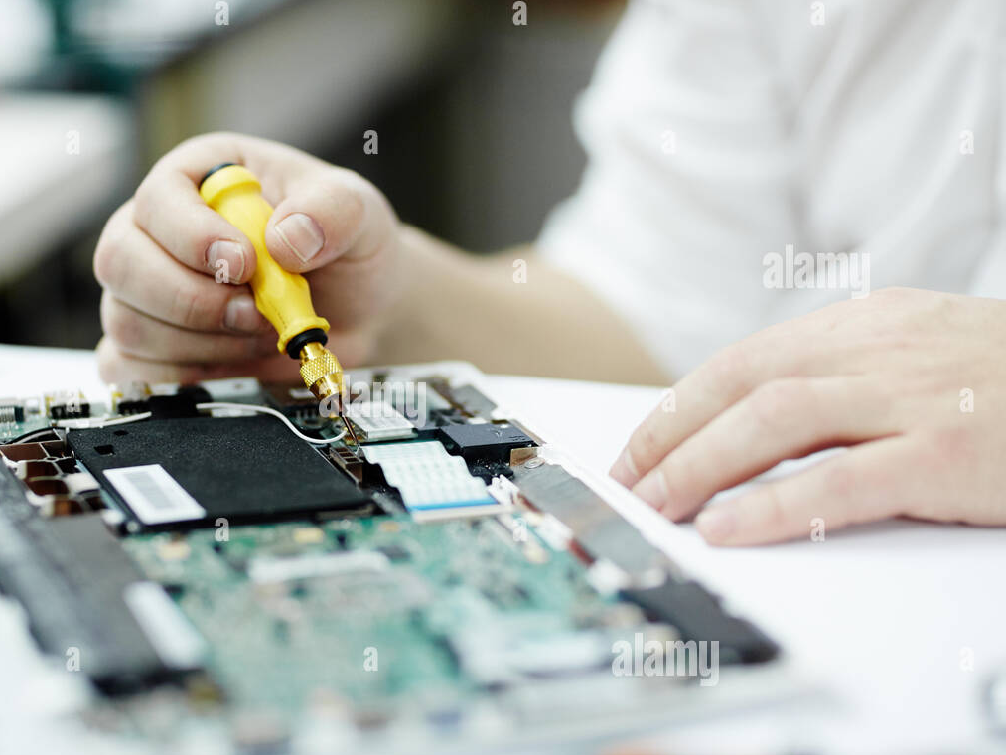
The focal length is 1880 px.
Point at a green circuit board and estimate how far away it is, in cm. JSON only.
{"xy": [376, 609], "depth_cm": 58.5}
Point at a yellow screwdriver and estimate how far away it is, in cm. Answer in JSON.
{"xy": [278, 287], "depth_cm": 76.4}
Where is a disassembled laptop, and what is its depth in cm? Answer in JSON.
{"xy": [315, 564], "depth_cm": 61.0}
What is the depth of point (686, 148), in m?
1.064
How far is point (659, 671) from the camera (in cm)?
56.6
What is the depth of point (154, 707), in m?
0.543
